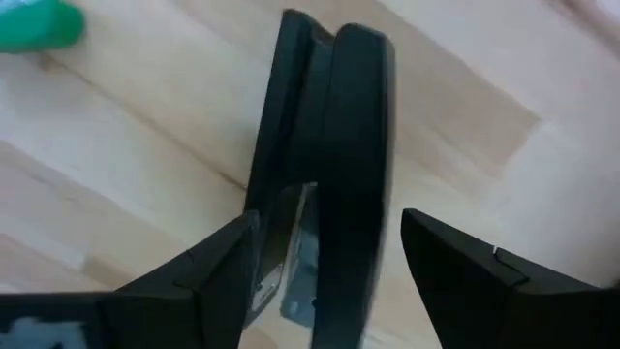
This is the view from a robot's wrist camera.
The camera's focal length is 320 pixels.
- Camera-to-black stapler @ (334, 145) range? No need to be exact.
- Somewhere near 9 cm.
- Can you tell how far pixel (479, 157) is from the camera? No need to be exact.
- The camera is 13 cm from pixel (479, 157).
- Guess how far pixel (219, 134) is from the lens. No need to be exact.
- The camera is 13 cm from pixel (219, 134).
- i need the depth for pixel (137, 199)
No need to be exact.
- It's roughly 14 cm from the lens.
